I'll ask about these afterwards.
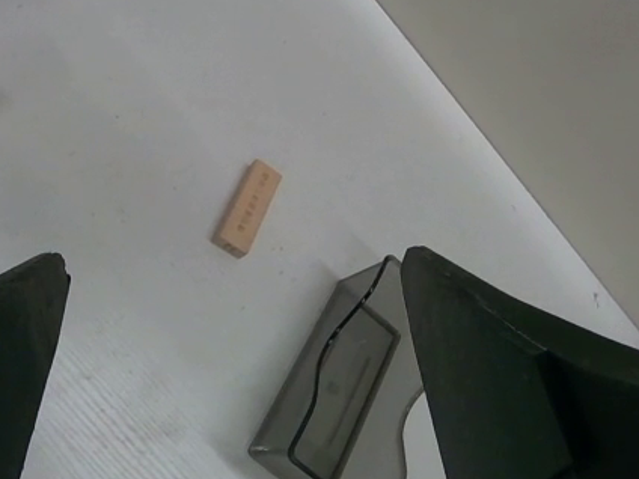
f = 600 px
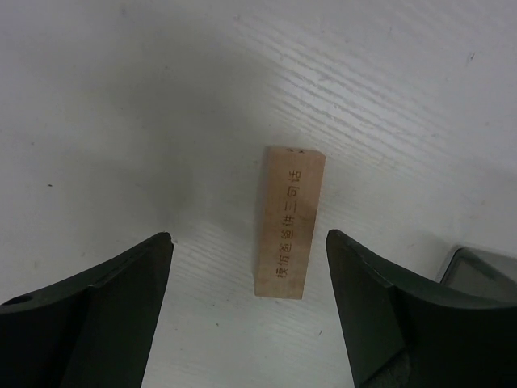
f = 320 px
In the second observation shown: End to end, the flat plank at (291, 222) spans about 77 mm.
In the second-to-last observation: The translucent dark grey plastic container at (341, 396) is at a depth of 437 mm.
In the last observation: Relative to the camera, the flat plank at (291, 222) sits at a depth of 151 mm.
